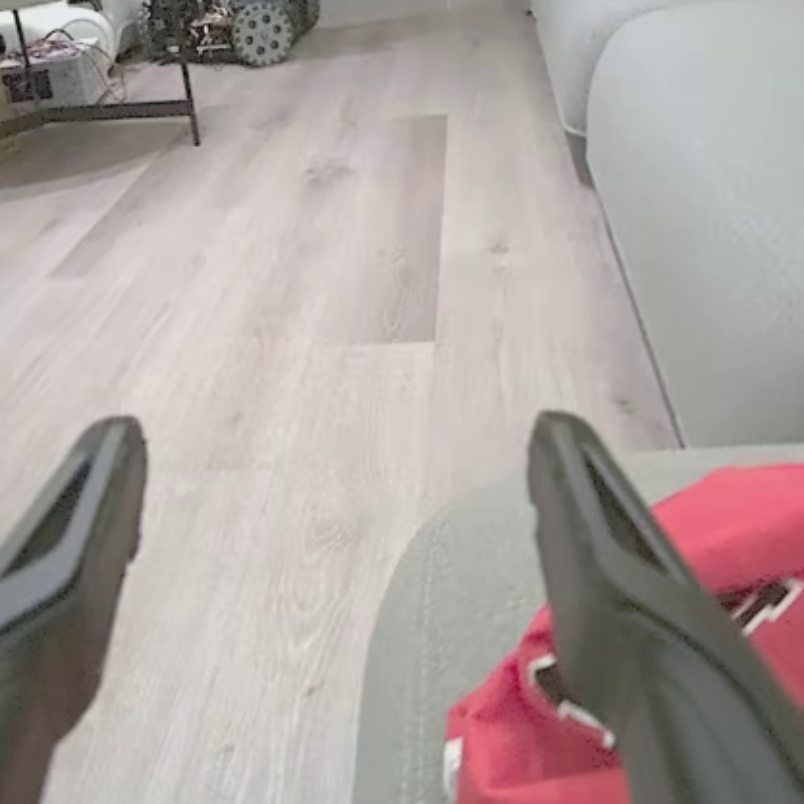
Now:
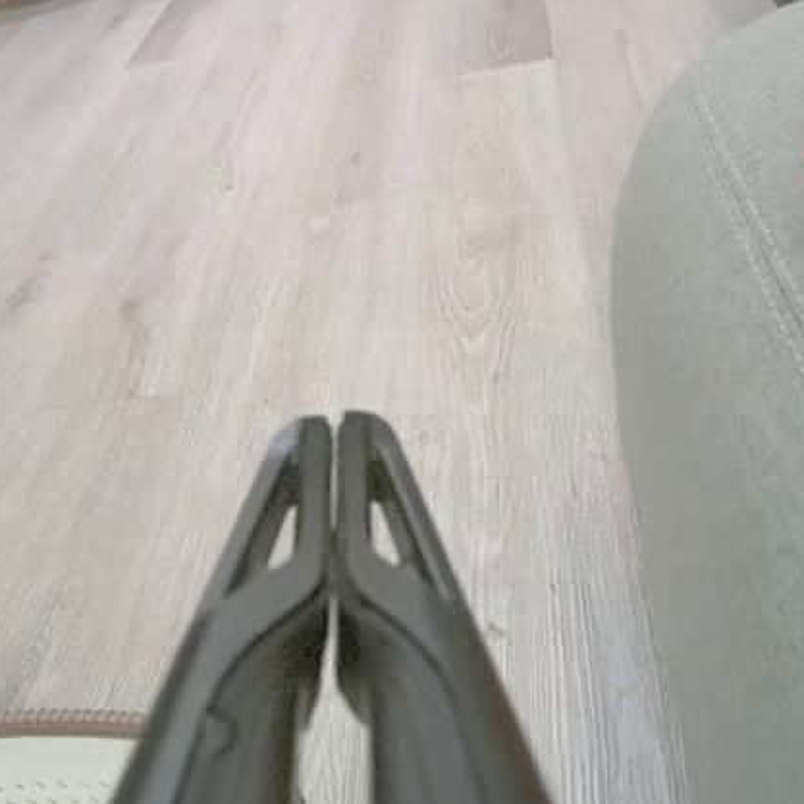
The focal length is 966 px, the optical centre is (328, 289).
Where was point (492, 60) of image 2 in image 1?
[380, 335]
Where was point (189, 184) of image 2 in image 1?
[74, 421]
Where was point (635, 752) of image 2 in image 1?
out of view
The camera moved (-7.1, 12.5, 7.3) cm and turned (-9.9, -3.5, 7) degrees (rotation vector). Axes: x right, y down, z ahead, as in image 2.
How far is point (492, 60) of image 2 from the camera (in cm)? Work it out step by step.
Match in image 1: (380, 335)
Lens distortion: small
Corrected for the turn = (380, 335) rotated by (9.9, 3.5, -7) degrees = (435, 157)
Disparity in y = 157 - 60 = 97 px
Pixels from centre = 157 - 289 = -132 px
Depth = (focal length * move down - pixels from centre * move ahead) / disparity = (966 * 12.5 - (-132) * 7.3) / 97 = (12075 - (-963.6)) / 97 = 13038.6 / 97 = 134.4 cm
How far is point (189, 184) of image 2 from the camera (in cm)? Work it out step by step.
Match in image 1: (74, 421)
Lens distortion: small
Corrected for the turn = (74, 421) rotated by (9.9, 3.5, -7) degrees = (146, 279)
Disparity in y = 279 - 184 = 95 px
Pixels from centre = 279 - 289 = -10 px
Depth = (focal length * move down - pixels from centre * move ahead) / disparity = (966 * 12.5 - (-10) * 7.3) / 95 = (12075 - (-73)) / 95 = 12148 / 95 = 127.9 cm
